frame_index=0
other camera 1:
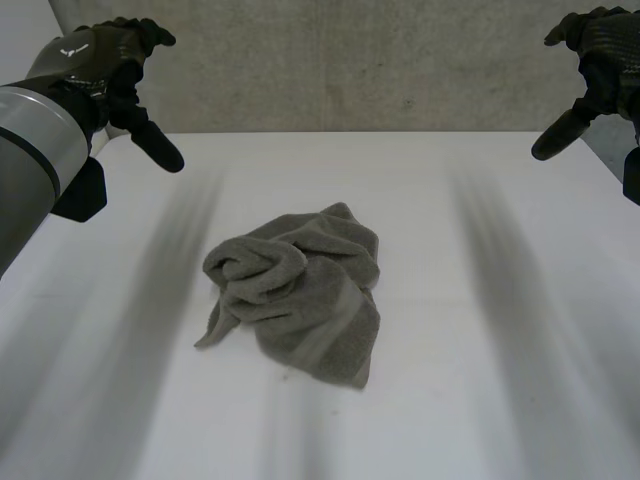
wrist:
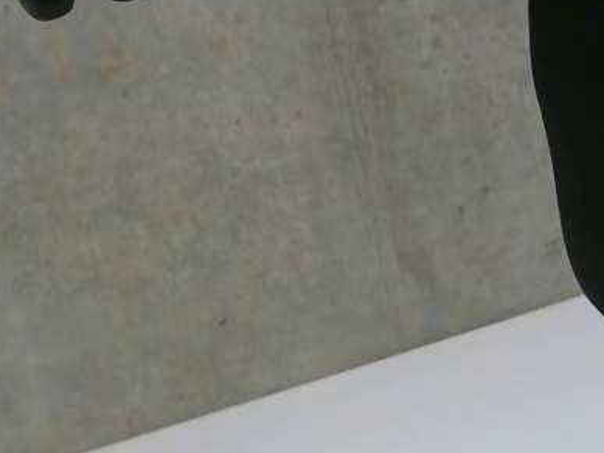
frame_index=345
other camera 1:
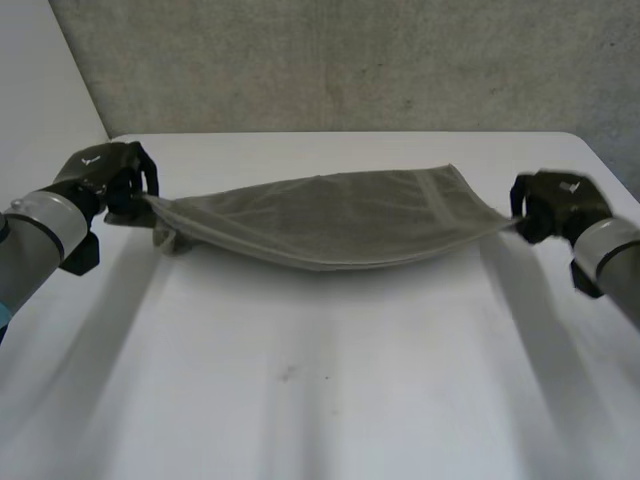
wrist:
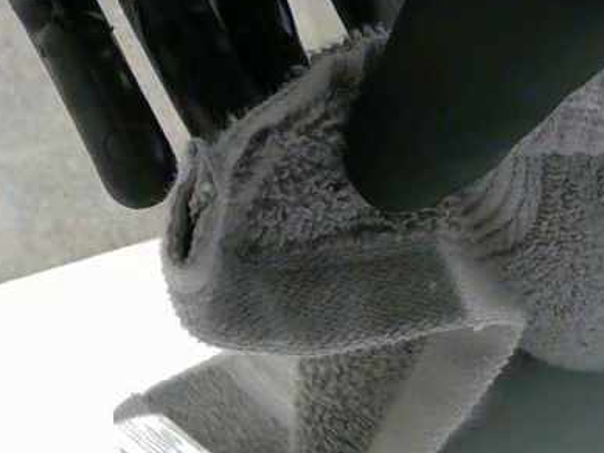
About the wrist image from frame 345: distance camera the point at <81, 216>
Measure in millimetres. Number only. 612
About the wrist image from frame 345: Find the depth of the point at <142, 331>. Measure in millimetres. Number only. 497
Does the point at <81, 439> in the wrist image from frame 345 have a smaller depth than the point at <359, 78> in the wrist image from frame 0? yes
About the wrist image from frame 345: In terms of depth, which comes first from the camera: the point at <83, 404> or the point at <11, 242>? point at <83, 404>
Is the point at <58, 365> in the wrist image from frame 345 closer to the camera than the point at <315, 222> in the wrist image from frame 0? yes
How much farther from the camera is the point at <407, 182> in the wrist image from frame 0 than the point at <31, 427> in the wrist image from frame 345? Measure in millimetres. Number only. 313
